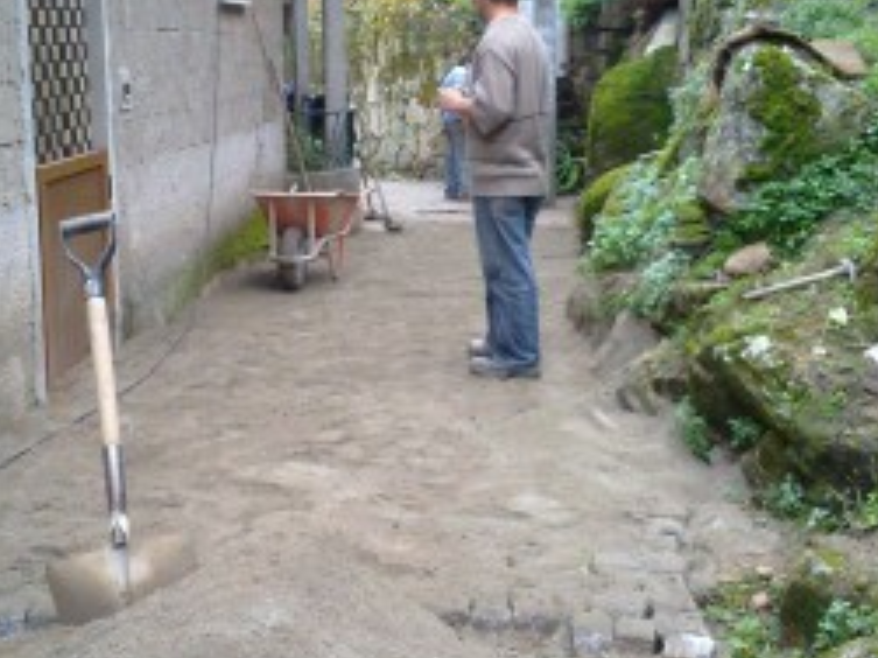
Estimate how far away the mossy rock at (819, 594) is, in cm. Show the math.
Edges: (781, 639), (864, 574)
Real span: about 26.5 cm
Apparent span = sqrt((864 - 781)^2 + (639 - 574)^2) = 105 px
Focal length: about 1400 px
Distance from the camera = focal length * real span / apparent span = 1400 * 26.5 / 105 = 353.3 cm
